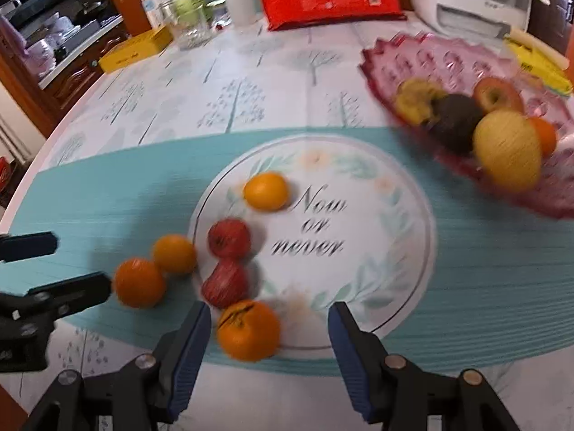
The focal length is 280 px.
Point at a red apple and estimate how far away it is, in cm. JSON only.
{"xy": [228, 237], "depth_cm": 19.1}
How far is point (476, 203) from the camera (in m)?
0.194
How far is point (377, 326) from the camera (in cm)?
16.9
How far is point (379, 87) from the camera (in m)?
0.191
